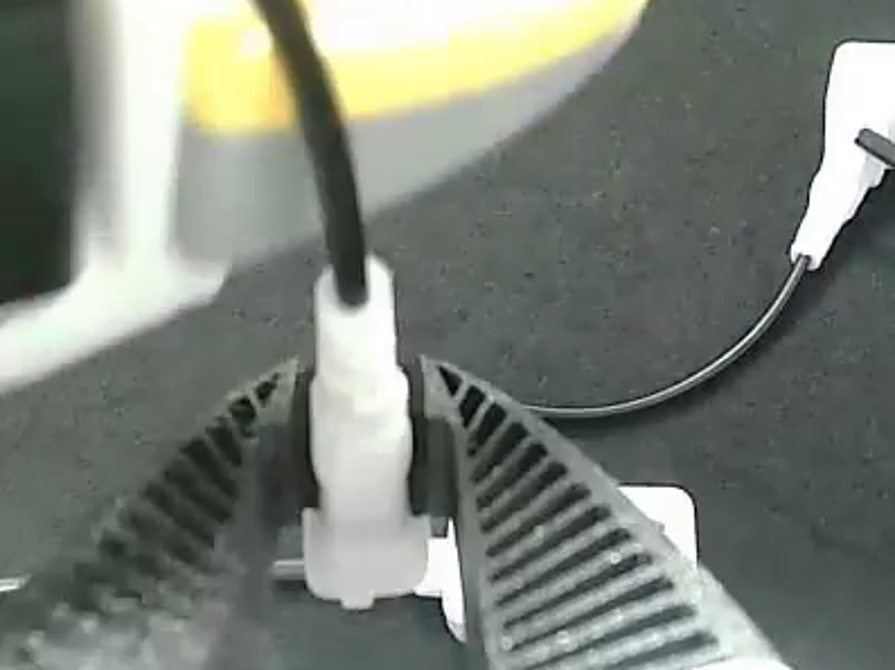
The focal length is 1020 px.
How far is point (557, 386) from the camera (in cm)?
24.1
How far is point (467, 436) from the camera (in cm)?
11.5
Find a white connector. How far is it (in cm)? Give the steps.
Position in the image: (366, 542)
Edge pixels: (312, 434), (411, 434)
Apparent size = 411 - 312 = 99 px
Real size ≈ 1.1 cm
Depth = focal length * real size / apparent size = 1020 * 1.1 / 99 = 11.3 cm
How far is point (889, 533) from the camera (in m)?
0.216
